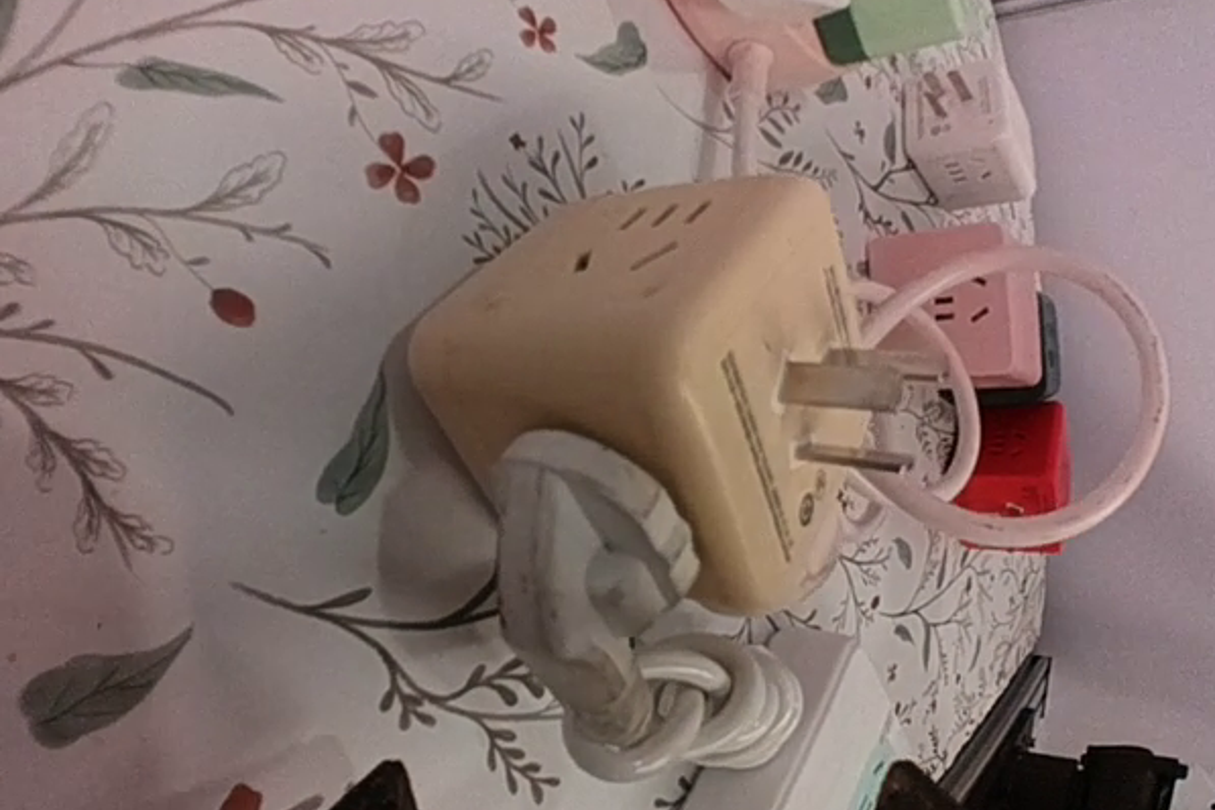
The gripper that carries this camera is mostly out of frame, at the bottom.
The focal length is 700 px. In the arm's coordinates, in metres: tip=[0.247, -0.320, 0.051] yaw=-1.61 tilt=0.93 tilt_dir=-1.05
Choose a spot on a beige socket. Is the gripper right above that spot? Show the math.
Beige socket: at (640, 324)
Where the gripper would land: (450, 717)
Offset right in the picture ≈ -0.009 m (measured in the arm's xy plane; from this camera angle, the point appears right of the landing spot)
Offset up in the picture ≈ 0.067 m
Picture right, in the arm's axes = (cos(yaw), sin(yaw)) = (cos(-1.61), sin(-1.61)) = (-0.039, -0.999)
Picture up, in the arm's axes = (-sin(yaw), cos(yaw)) = (0.999, -0.039)
Move = offset right × picture right + offset up × picture up = -0.009 × (-0.039, -0.999) + 0.067 × (0.999, -0.039) = (0.067, 0.006) m
Goal = tip + move = (0.247, -0.320) + (0.067, 0.006) = (0.314, -0.314) m
Length of the move = √(0.067² + 0.006²) = 0.067 m
Lined up (within 0.02 m)? 0.067 ≥ 0.02, so no
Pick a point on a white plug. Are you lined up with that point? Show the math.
White plug: at (965, 117)
Where the gripper would land: (450, 717)
Offset right in the picture ≈ 0.245 m
Offset up in the picture ≈ 0.214 m
Picture right, in the arm's axes = (cos(yaw), sin(yaw)) = (cos(-1.61), sin(-1.61)) = (-0.039, -0.999)
Picture up, in the arm's axes = (-sin(yaw), cos(yaw)) = (0.999, -0.039)
Move = offset right × picture right + offset up × picture up = 0.245 × (-0.039, -0.999) + 0.214 × (0.999, -0.039) = (0.204, -0.253) m
Goal = tip + move = (0.247, -0.320) + (0.204, -0.253) = (0.451, -0.573) m
Length of the move = √(0.204² + (-0.253)²) = 0.325 m
Lined up (within 0.02 m)? 0.325 ≥ 0.02, so no
